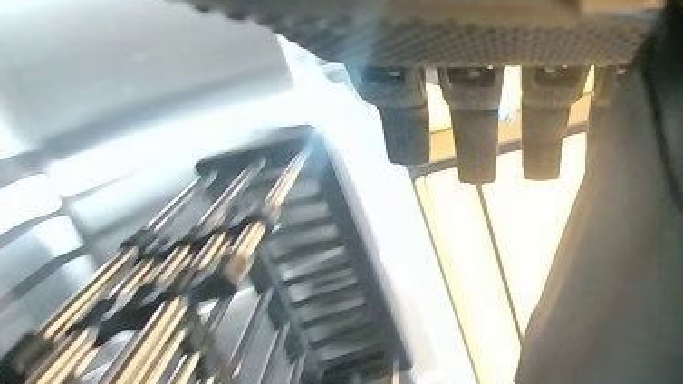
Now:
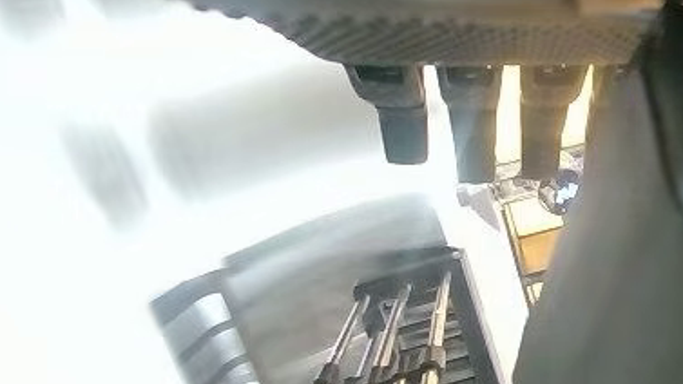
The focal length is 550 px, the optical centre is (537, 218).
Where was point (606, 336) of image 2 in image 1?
on the gripper
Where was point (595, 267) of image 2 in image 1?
on the gripper
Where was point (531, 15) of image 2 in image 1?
on the gripper
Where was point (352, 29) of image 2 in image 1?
on the gripper
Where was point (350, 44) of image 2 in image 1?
on the gripper
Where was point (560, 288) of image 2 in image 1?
on the gripper
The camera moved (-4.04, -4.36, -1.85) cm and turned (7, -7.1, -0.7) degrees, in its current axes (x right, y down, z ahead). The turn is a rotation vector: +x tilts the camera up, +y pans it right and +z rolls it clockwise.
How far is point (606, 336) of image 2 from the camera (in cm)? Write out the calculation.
Same point in image 1: it moves with the camera, so can't triangulate
Estimated depth ≈ 6.1 cm
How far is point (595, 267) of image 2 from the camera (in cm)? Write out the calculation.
Same point in image 1: it moves with the camera, so can't triangulate
Estimated depth ≈ 6.2 cm
